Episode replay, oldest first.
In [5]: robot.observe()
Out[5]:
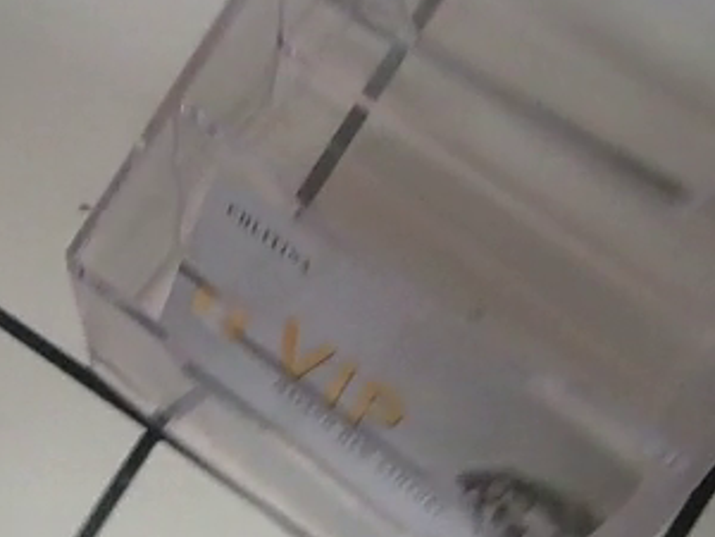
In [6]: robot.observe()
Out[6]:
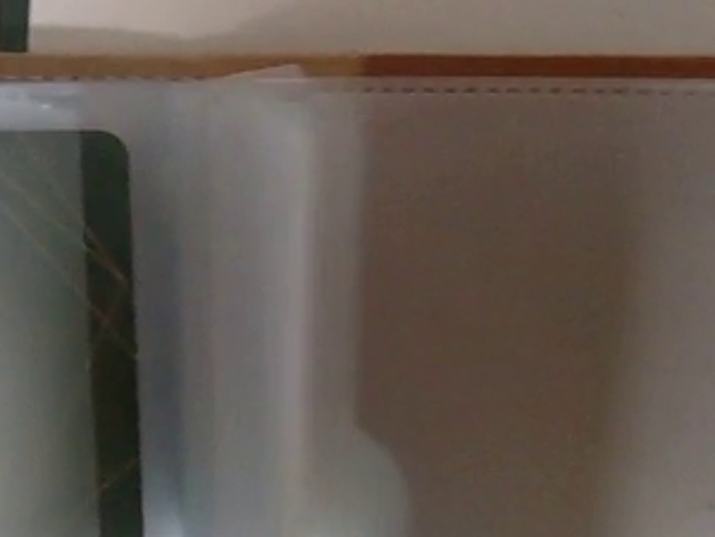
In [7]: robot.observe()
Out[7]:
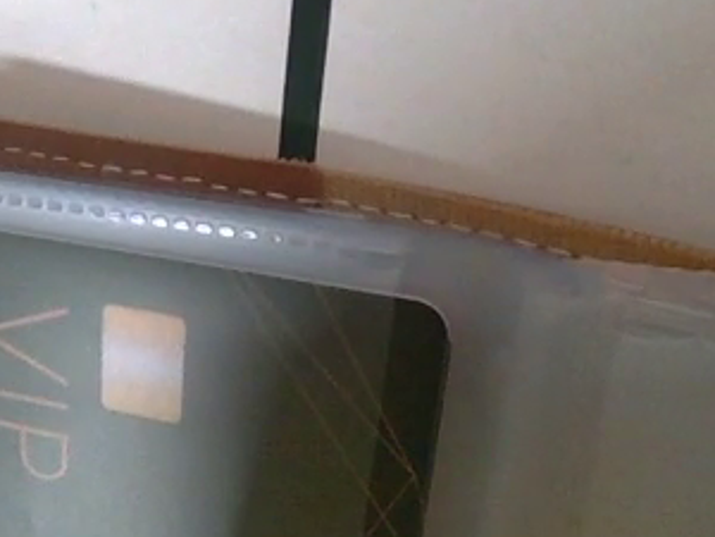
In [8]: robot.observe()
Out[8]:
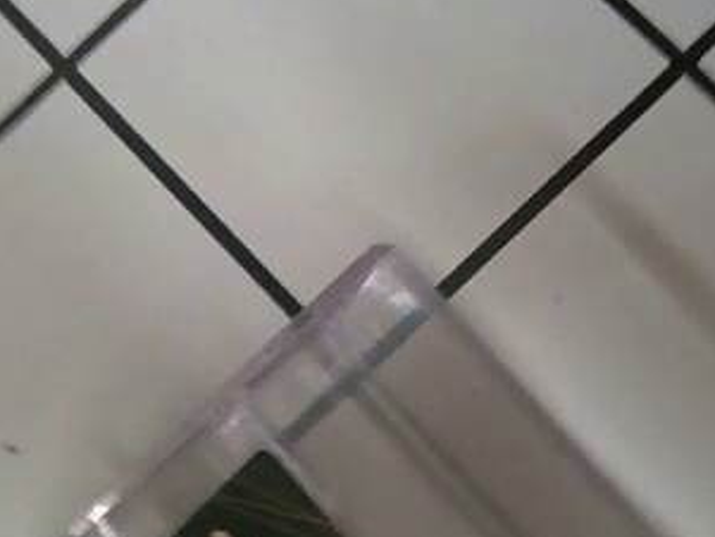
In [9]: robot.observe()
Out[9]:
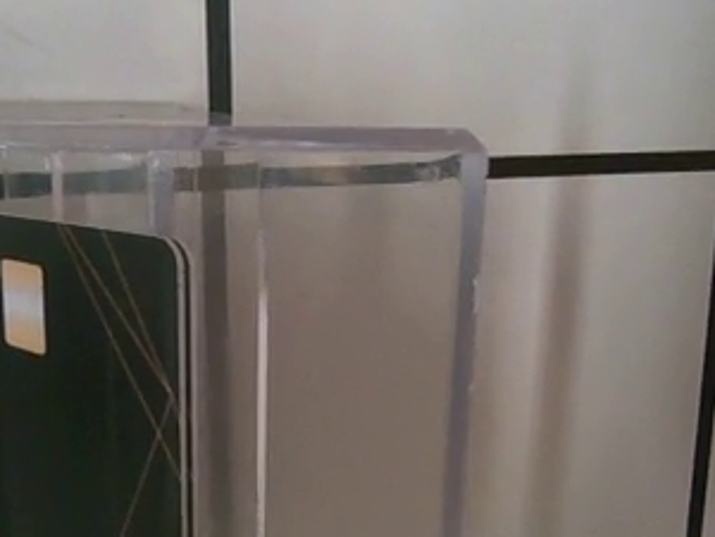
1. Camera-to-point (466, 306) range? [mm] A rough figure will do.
177 millimeters.
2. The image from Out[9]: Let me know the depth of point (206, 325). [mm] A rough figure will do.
160 millimeters.
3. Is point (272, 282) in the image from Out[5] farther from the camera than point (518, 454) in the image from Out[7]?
Yes.
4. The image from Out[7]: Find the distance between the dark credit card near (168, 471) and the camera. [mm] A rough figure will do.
92 millimeters.
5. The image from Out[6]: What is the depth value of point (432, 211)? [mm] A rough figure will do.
102 millimeters.
